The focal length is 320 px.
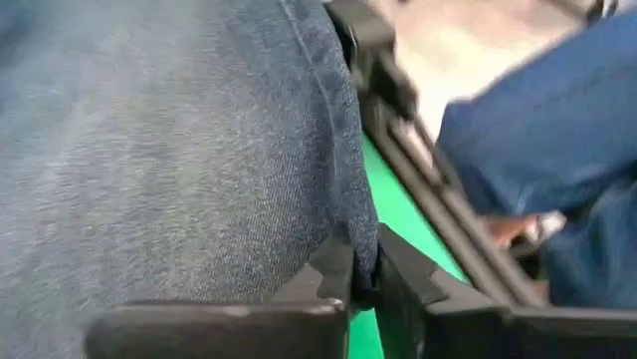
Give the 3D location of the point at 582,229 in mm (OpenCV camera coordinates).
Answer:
(306, 55, 372)

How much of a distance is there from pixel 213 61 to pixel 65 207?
10.2 cm

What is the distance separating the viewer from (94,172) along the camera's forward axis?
0.152 meters

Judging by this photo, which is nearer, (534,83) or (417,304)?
(417,304)

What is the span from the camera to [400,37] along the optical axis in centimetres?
163.6

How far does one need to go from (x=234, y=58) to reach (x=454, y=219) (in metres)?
0.146

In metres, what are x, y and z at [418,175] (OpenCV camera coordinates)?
(0.056, -0.005, 0.185)

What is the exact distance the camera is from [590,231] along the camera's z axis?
0.365m

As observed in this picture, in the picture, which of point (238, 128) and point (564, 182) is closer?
point (238, 128)

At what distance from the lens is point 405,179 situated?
185 mm

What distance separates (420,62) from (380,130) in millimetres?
1489

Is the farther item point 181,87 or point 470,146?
point 470,146

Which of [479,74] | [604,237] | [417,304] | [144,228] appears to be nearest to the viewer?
[417,304]

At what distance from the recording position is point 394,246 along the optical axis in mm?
84

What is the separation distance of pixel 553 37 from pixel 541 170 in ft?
5.227

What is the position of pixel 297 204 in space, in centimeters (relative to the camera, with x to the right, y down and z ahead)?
(-1.0, 0.9, 13.6)

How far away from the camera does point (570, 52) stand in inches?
16.90

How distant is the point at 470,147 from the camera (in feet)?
1.376

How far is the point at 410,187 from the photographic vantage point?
0.181 metres

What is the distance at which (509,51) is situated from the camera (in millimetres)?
1519

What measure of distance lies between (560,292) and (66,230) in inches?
18.30

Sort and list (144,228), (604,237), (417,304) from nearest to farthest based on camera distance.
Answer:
(417,304), (144,228), (604,237)
